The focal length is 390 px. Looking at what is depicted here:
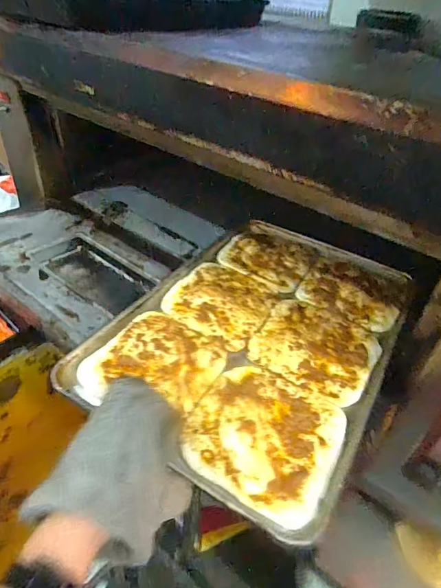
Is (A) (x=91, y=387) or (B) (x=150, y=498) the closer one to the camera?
(B) (x=150, y=498)

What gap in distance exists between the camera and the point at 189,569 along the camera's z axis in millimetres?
1097

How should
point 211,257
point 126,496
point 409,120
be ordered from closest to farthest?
point 126,496 → point 409,120 → point 211,257

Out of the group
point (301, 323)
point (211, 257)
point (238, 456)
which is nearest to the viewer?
point (238, 456)

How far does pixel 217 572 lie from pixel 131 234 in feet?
3.114

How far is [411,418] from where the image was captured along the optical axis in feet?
2.031

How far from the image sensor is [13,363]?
828mm

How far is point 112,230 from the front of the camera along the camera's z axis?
93.6cm

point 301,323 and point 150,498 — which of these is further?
point 301,323

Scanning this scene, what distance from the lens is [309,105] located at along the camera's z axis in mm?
456

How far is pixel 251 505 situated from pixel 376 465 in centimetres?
34.4

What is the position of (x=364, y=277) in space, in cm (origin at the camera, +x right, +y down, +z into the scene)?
(30.0, -3.4, 82.2)

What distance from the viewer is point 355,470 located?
0.720m

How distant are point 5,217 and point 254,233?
23.59 inches

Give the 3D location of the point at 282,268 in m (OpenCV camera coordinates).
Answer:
(0.130, -0.054, 0.827)

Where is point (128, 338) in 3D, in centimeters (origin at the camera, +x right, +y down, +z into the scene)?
(-14.1, 6.9, 60.8)

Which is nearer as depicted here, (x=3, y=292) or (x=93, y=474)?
(x=93, y=474)

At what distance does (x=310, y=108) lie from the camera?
456 mm

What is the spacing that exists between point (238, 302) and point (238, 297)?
0.017 m

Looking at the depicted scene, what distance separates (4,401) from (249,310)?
1.673 ft

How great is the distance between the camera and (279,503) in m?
0.452

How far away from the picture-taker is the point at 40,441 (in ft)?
2.351

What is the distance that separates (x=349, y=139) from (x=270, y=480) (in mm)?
404
